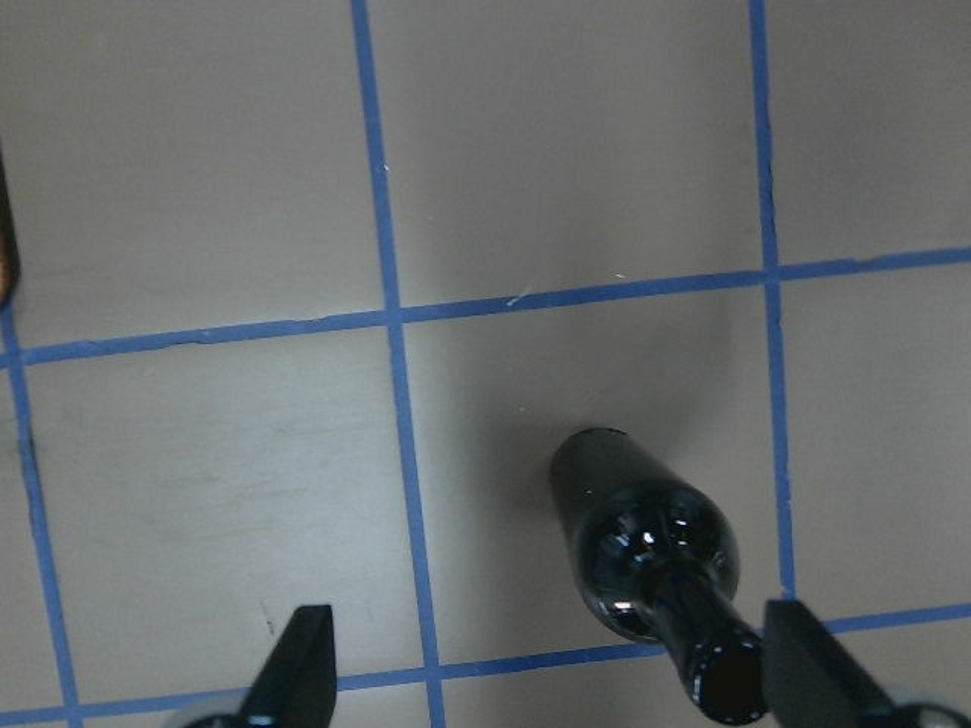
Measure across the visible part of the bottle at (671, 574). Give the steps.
Real span ≈ 6.8 cm
Edges: (585, 597), (737, 558)
Span in the image = √((737 - 585)² + (597 - 558)²) = 157 px
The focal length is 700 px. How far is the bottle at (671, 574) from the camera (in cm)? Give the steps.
Depth = focal length × real span / span in the image = 700 × 6.8 / 157 = 30.3 cm
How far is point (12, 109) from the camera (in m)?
0.426
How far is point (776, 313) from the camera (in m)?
0.449
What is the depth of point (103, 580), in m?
0.456
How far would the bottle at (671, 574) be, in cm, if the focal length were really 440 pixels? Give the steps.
Depth = focal length × real span / span in the image = 440 × 6.8 / 157 = 19.1 cm
